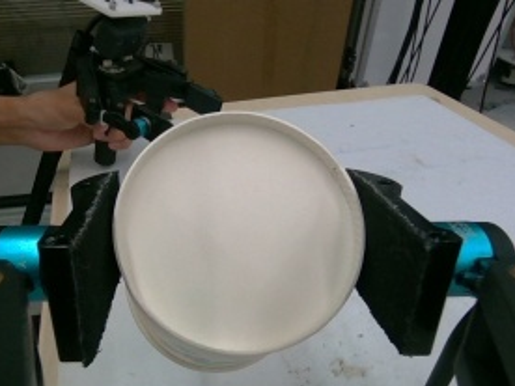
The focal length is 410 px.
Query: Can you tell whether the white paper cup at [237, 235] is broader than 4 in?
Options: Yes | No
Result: No
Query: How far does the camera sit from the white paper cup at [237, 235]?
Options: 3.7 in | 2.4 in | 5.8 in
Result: 3.7 in
